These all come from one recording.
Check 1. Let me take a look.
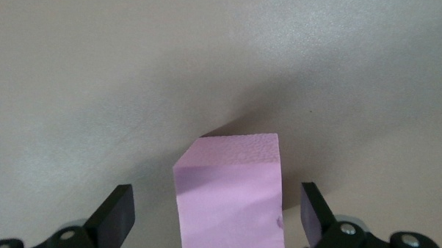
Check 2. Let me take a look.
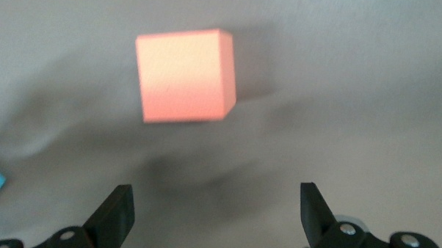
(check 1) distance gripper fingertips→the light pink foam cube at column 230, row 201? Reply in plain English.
About 0.7 in.

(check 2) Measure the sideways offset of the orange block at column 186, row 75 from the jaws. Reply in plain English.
Something like 0.9 in left.

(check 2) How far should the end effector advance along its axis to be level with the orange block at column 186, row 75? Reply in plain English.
About 1.4 in along the axis.

